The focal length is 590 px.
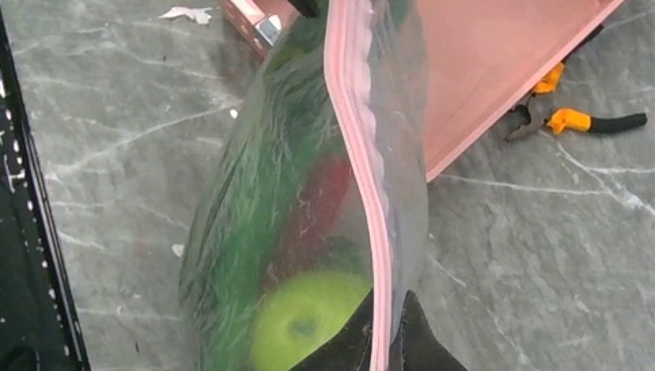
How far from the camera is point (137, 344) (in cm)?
40.9

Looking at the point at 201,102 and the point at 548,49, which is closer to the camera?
the point at 201,102

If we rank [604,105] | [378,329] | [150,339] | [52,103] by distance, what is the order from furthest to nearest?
[604,105] > [52,103] > [150,339] > [378,329]

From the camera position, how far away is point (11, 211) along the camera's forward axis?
16.60 inches

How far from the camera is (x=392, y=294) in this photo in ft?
0.36

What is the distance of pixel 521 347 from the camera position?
433 mm

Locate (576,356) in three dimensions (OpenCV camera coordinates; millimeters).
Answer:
(197, 135, 435)

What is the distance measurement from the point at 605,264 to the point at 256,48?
32.4cm

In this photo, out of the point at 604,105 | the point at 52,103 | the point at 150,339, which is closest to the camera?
the point at 150,339

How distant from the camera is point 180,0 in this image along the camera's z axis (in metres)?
0.47

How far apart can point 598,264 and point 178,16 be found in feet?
1.25

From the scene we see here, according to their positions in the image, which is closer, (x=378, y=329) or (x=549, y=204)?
(x=378, y=329)

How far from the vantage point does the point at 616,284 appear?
45.3cm

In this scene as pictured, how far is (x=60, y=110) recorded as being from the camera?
0.44 m

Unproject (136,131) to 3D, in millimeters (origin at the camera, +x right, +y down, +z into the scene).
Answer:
(-132, -37, 444)

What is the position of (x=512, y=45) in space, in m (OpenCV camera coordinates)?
(0.157, -0.118, 0.490)

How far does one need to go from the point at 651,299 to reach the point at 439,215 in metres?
0.20

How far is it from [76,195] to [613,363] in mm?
420

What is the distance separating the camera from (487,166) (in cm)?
46.5

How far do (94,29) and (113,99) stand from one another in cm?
5.5

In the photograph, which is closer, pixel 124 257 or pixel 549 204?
pixel 124 257

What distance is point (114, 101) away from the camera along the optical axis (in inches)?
17.63

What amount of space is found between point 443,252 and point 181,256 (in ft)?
0.62
